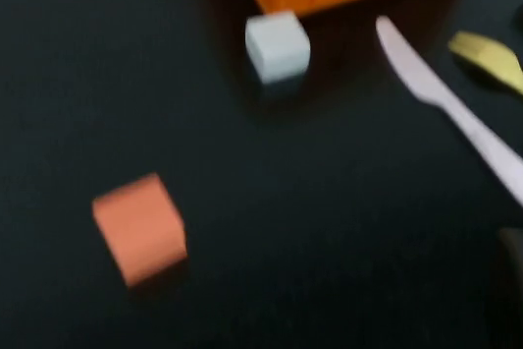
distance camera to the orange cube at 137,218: 32.0 cm
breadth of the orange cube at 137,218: 3.9 cm
